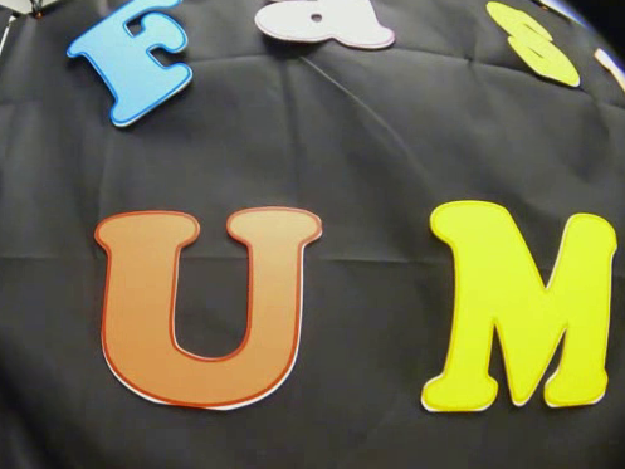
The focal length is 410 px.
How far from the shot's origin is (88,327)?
46.2cm

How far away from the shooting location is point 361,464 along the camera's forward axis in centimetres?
42.8

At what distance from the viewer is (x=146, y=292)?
489mm

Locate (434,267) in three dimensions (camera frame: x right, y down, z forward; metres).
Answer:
(0.156, 0.036, 0.487)

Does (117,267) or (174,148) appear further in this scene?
(174,148)

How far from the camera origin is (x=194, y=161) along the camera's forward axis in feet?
1.836

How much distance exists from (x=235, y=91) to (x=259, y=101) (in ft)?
0.145

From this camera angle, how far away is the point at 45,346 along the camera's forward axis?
437mm

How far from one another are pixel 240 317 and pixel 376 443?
25.4 centimetres

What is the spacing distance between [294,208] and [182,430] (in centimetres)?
35.6

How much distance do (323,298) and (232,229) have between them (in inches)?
6.18

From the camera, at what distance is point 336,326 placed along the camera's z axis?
48.2 cm

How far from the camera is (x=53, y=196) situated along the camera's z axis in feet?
1.738

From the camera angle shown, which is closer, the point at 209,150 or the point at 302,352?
the point at 302,352

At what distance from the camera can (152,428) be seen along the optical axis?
41.7cm

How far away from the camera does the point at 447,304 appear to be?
0.476m

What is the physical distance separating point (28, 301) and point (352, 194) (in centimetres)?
49.1

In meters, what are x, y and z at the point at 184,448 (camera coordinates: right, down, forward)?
(-0.141, 0.302, 0.413)

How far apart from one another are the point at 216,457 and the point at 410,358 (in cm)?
28.0

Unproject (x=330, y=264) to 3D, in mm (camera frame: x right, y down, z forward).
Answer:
(22, 41, 505)
